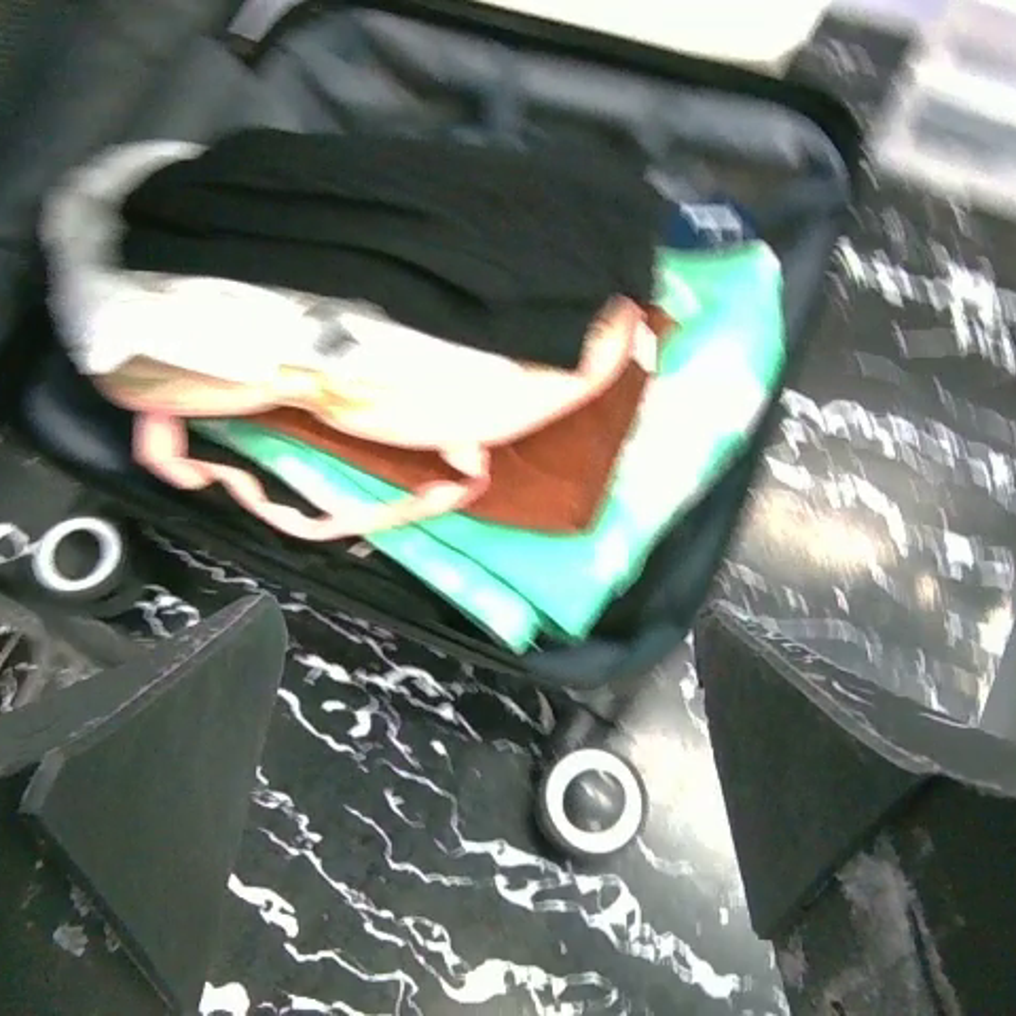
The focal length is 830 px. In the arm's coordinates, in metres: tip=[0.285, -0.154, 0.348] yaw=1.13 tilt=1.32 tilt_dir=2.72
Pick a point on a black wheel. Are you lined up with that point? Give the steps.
Black wheel: pixel (589, 803)
Spot straight below the gripper: (534, 810)
Gap right in the image ≈ 0.027 m
Gap up in the image ≈ 0.003 m
Image right, in the arm's axes = (cos(yaw), sin(yaw)) = (cos(1.13), sin(1.13)) = (0.427, 0.904)
Image up, in the arm's axes = (-sin(yaw), cos(yaw)) = (-0.904, 0.427)
Move = gap right × image right + gap up × image up = 0.027 × (0.427, 0.904) + 0.003 × (-0.904, 0.427) = (0.009, 0.026) m
New position = tip + move = (0.285, -0.154) + (0.009, 0.026) = (0.294, -0.128) m
Length of the move = √(0.009² + 0.026²) = 0.028 m
Lined up (within 0.02 m)? 0.028 ≥ 0.02, so no
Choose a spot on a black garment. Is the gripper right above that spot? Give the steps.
Black garment: pixel (490, 248)
Spot straight below the gripper: (534, 810)
Gap right in the image ≈ -0.017 m
Gap up in the image ≈ 0.259 m
Image right, in the arm's axes = (cos(yaw), sin(yaw)) = (cos(1.13), sin(1.13)) = (0.427, 0.904)
Image up, in the arm's axes = (-sin(yaw), cos(yaw)) = (-0.904, 0.427)
Move = gap right × image right + gap up × image up = -0.017 × (0.427, 0.904) + 0.259 × (-0.904, 0.427) = (-0.241, 0.095) m
New position = tip + move = (0.285, -0.154) + (-0.241, 0.095) = (0.044, -0.059) m
Length of the move = √((-0.241)² + 0.095²) = 0.259 m
Lined up (within 0.02 m)? 0.259 ≥ 0.02, so no
